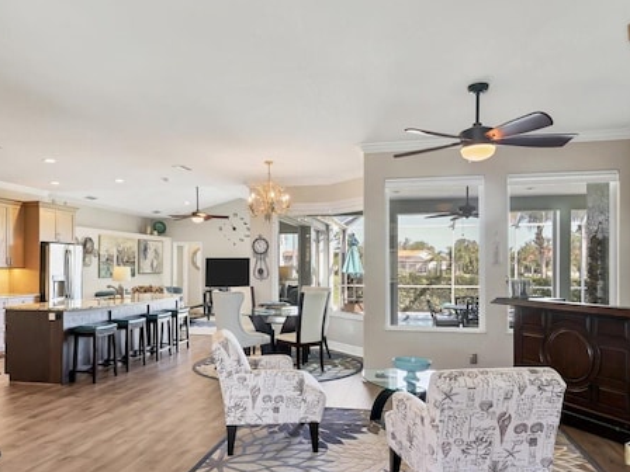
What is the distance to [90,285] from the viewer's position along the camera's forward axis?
10578 mm

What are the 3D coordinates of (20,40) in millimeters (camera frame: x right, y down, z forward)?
(-1928, -1278, 3252)

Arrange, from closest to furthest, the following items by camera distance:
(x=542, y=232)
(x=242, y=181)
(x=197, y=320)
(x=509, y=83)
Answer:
(x=509, y=83)
(x=542, y=232)
(x=242, y=181)
(x=197, y=320)

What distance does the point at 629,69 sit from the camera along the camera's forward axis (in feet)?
12.7

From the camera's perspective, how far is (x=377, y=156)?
5985 millimetres

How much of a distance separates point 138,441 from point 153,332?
3.76 meters

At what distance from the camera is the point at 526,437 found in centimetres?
242

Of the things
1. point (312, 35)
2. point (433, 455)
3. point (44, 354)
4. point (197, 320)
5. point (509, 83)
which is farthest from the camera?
point (197, 320)

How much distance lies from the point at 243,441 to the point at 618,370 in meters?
2.93

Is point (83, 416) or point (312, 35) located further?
point (83, 416)

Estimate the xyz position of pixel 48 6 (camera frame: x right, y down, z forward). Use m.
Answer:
(-1.53, -1.31, 2.86)

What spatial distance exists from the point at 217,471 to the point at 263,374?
2.26ft

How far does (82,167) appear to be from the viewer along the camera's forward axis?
707 centimetres

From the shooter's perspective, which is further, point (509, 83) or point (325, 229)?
point (325, 229)

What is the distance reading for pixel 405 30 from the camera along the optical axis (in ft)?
10.5

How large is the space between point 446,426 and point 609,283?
13.8ft

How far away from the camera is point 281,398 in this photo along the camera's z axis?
3412mm

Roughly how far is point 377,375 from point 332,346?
405 cm

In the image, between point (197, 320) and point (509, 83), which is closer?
point (509, 83)

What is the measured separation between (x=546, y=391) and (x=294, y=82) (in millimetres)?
2881

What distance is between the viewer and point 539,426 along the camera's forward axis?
7.92 ft

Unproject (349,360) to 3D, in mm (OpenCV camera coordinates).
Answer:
(493, 1805, 7117)

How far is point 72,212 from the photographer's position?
898 centimetres
